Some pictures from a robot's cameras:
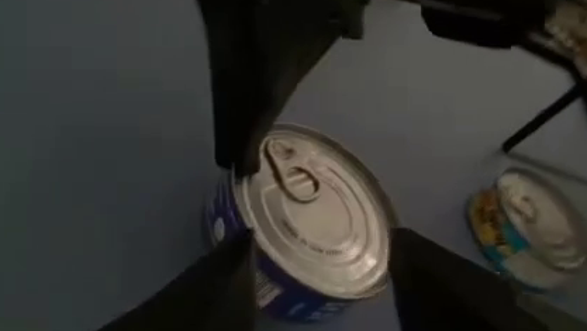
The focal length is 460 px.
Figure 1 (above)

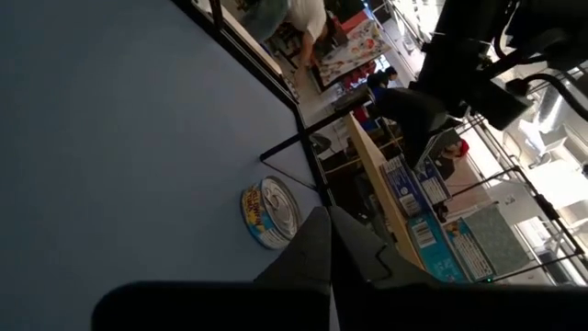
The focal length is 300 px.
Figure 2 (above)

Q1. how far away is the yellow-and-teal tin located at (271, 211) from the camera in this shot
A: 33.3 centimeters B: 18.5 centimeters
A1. A

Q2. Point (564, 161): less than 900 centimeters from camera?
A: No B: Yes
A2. B

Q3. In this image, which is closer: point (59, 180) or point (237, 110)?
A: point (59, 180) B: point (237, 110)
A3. A

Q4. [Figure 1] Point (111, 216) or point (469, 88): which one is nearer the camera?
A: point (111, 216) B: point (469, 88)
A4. A

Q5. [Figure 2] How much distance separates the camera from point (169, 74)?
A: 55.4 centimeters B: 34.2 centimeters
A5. B

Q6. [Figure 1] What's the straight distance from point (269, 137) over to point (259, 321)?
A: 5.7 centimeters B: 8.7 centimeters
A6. B

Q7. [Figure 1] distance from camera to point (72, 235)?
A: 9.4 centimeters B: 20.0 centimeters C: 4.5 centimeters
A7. B

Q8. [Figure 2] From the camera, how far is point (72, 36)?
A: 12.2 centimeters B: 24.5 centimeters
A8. B

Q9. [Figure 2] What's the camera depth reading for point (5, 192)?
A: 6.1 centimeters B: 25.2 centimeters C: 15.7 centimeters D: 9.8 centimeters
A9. C

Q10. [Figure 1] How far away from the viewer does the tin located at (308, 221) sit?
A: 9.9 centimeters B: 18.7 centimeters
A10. B

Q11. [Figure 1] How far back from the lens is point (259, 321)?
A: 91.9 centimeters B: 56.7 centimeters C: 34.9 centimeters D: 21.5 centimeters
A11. D

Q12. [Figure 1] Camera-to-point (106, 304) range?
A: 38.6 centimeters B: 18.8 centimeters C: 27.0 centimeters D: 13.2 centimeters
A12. B

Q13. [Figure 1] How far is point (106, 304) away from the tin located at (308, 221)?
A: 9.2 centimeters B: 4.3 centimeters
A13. A

